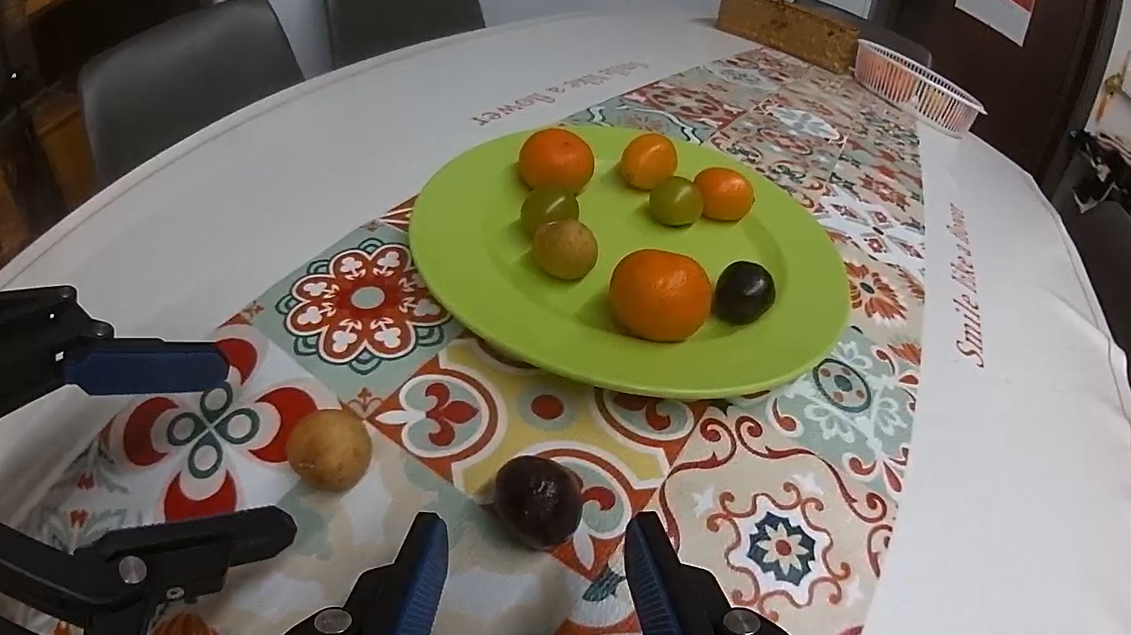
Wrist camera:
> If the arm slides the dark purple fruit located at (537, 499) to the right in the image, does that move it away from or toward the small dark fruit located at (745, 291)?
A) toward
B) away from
A
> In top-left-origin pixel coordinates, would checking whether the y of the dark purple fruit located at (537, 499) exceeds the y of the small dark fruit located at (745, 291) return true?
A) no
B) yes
B
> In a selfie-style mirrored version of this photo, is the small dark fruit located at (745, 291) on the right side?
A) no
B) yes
A
